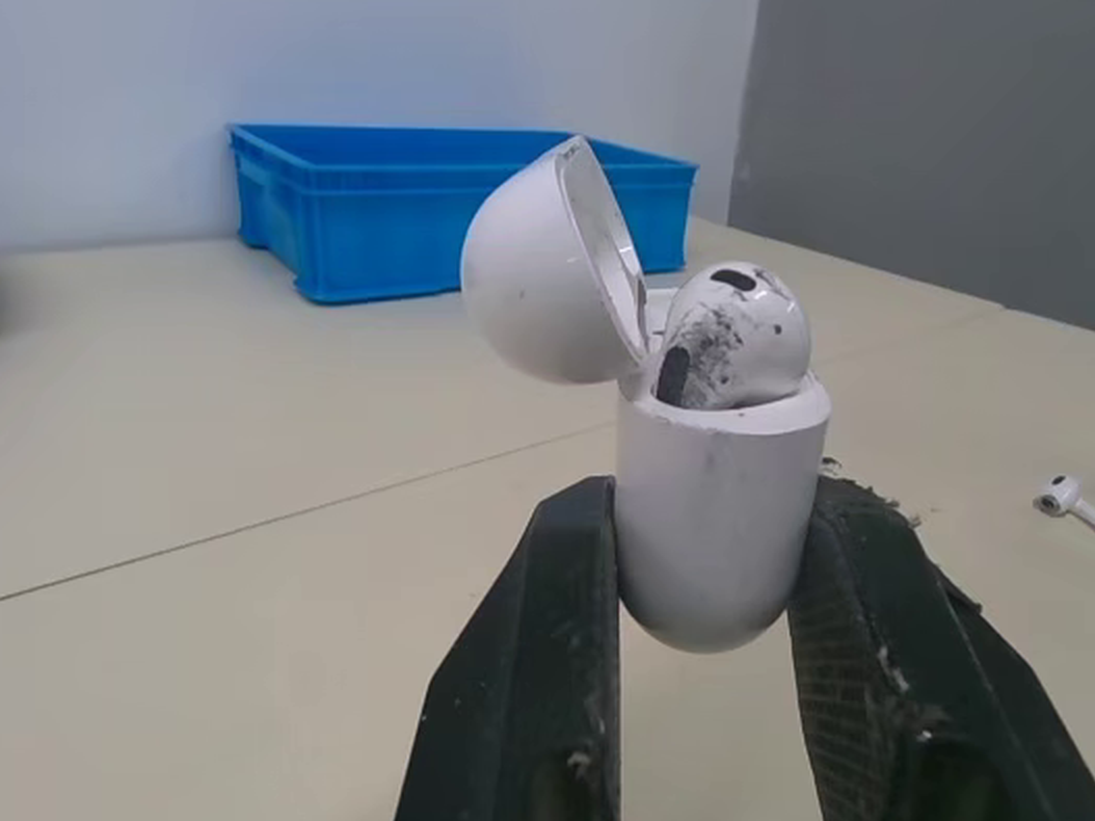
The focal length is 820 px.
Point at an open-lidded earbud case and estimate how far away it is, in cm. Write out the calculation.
Position in the image: (722, 506)
Edges: (540, 155), (784, 607)
Span in the image = sqrt((784 - 540)**2 + (607 - 155)**2) = 514 px
Physical span ~ 5.0 cm
Distance from the camera = focal length * physical span / span in the image = 820 * 5.0 / 514 = 8.0 cm
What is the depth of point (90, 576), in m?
0.24
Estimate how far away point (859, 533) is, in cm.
7.7
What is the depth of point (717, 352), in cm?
7.3
